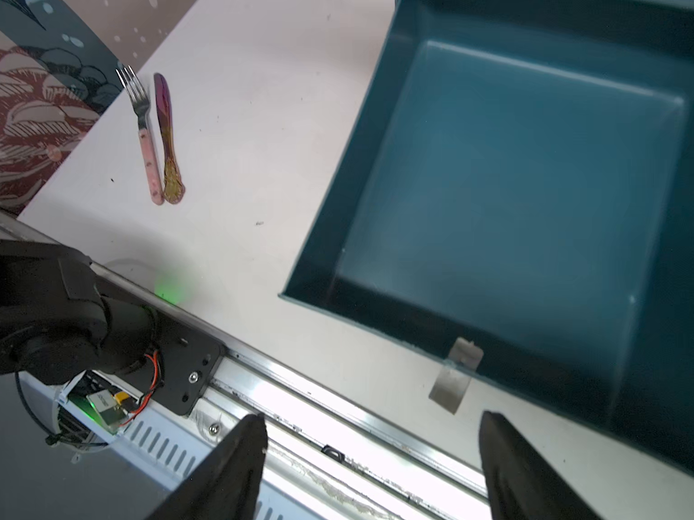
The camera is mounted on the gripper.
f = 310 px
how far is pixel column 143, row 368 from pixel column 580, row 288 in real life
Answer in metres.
0.396 m.
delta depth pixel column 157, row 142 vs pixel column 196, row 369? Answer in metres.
0.125 m.
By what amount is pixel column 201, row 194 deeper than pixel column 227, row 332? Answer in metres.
0.062 m.
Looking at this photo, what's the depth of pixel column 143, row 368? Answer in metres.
0.333 m.
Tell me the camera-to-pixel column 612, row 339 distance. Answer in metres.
0.192 m.
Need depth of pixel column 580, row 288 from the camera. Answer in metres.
0.183 m.
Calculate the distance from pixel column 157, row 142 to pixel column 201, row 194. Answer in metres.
0.117 m.
